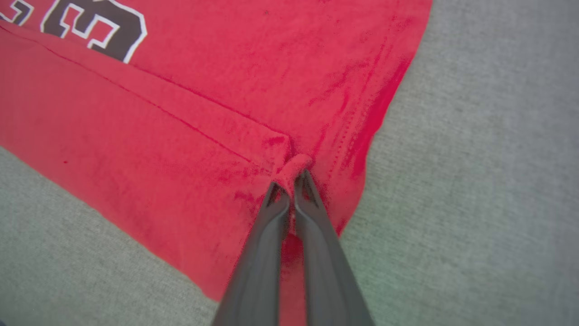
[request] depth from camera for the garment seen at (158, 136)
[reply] about 0.118 m
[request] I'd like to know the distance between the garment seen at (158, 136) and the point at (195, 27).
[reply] about 0.065 m
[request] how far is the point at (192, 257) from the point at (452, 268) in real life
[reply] about 0.122 m
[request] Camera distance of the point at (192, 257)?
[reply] about 0.107 m
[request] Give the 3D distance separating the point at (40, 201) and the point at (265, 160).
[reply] about 0.138 m
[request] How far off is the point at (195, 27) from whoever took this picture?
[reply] about 0.124 m
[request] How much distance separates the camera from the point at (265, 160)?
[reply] about 0.109 m
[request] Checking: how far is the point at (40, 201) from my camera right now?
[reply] about 0.124 m
